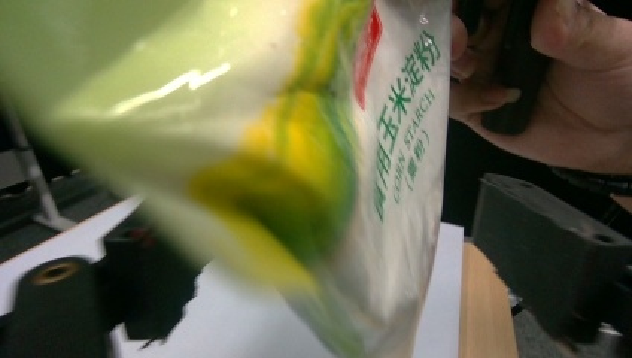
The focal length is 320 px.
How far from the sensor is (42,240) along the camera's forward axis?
139.7 centimetres

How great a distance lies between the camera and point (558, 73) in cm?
15.6

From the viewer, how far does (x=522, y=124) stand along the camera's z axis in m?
0.178

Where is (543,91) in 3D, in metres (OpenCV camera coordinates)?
(0.119, -0.046, 0.168)

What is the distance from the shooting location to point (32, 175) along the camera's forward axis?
55.28 inches

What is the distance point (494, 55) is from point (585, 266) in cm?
13.9

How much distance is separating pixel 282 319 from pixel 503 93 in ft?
0.880

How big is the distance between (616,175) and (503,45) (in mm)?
109

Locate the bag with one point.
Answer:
(298, 149)

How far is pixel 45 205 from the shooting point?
1.443m

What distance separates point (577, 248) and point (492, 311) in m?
0.334

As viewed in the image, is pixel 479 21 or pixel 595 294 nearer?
pixel 595 294

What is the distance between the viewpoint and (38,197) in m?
1.430

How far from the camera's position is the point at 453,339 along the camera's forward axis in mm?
294

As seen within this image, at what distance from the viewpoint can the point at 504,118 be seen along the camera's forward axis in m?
0.177

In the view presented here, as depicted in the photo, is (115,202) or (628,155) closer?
(628,155)

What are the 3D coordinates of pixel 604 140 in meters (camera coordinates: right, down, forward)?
(0.153, -0.020, 0.171)

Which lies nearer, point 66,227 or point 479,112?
point 479,112
